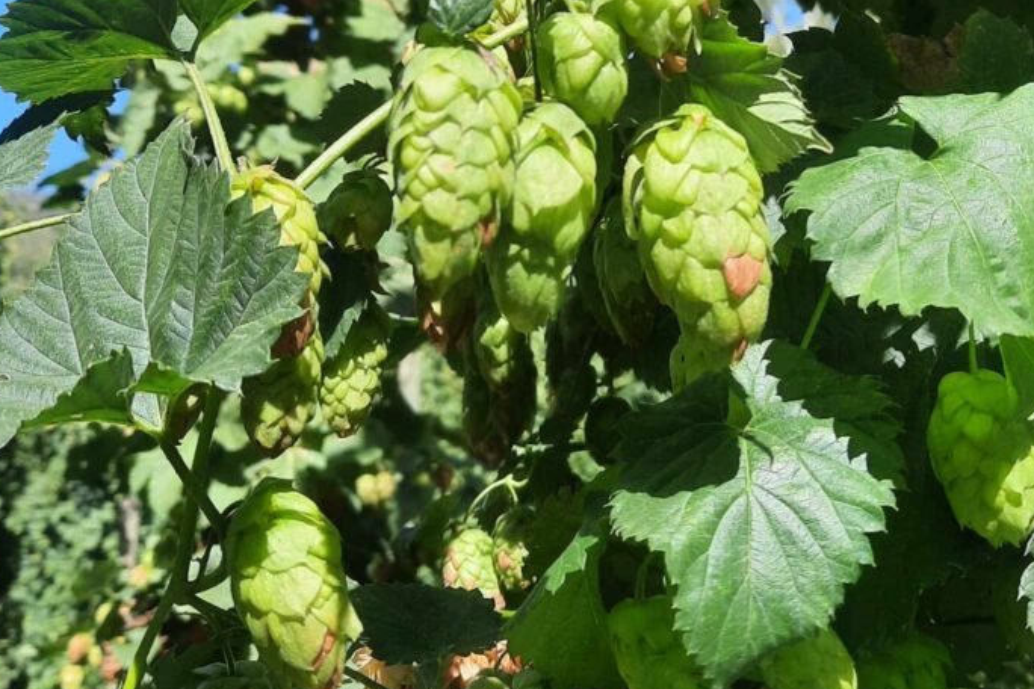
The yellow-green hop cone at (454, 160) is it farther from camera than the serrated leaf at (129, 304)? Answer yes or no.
No

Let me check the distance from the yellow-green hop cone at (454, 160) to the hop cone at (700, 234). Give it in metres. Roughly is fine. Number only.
0.04

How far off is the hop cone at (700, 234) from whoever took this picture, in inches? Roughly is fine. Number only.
15

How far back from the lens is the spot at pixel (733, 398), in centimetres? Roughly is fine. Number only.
44

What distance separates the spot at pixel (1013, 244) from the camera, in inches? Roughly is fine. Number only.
16

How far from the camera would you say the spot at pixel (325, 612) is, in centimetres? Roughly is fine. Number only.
41

